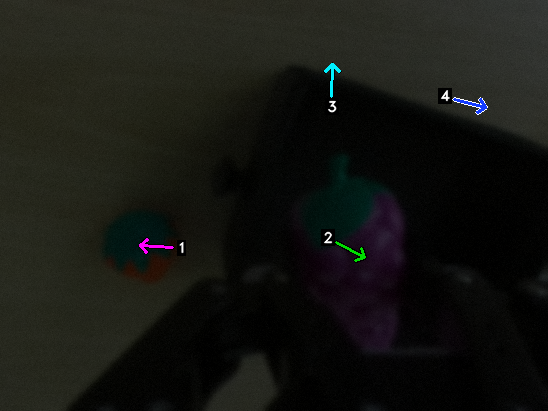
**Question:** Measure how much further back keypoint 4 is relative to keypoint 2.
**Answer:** around 13.1 centimetres

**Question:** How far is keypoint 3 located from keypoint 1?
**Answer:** around 15.4 centimetres

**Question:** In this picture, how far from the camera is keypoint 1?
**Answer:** around 24.1 centimetres

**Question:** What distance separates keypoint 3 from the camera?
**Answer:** around 24.8 centimetres

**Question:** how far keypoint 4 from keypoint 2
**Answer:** around 18.5 centimetres

